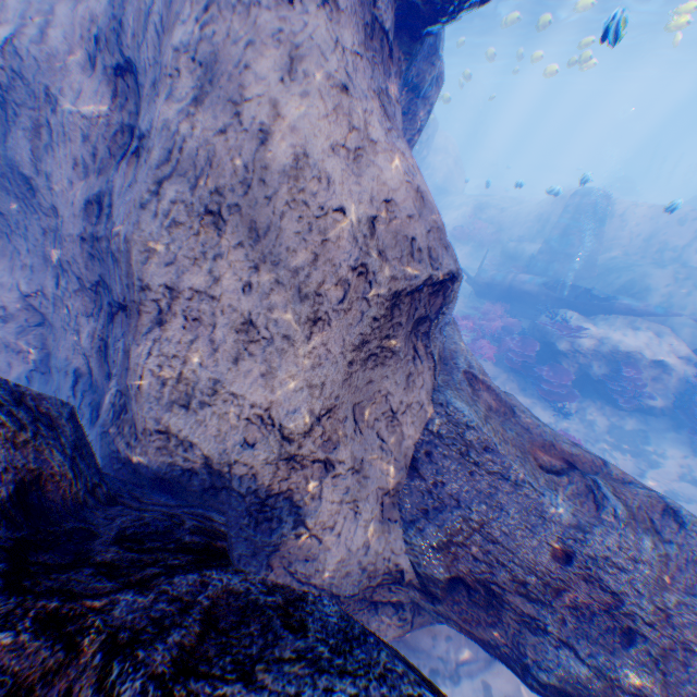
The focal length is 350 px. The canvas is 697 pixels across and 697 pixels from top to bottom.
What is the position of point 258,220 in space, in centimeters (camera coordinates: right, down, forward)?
(-87, -124, 339)

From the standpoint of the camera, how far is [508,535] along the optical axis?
3.82 m

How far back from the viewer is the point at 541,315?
1413cm

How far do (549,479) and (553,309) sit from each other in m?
12.7

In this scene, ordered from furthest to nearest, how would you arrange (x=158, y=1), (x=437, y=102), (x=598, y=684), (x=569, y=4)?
(x=437, y=102)
(x=569, y=4)
(x=158, y=1)
(x=598, y=684)

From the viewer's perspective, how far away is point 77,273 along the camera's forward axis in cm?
510

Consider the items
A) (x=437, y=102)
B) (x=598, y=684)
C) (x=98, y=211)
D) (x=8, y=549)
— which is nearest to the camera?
(x=8, y=549)

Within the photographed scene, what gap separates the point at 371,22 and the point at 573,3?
27.6 meters

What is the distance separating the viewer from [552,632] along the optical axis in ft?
11.8

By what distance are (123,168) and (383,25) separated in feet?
11.7

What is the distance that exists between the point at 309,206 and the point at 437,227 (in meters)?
1.72

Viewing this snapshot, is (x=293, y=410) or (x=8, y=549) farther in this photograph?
(x=293, y=410)

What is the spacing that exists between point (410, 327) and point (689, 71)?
71.8m

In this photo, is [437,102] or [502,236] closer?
[502,236]

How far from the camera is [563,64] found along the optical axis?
42000 mm

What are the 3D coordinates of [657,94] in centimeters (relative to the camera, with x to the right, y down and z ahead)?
(7054, -5810, 7962)

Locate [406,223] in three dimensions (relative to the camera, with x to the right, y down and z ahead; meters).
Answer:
(0.65, -1.39, 3.87)

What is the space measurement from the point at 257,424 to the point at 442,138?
110ft

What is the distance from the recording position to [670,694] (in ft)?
11.0

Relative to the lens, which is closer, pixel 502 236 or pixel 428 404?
pixel 428 404

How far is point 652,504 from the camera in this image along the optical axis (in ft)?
13.1

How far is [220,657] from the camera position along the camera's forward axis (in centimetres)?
127

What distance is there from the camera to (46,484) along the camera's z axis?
221 cm
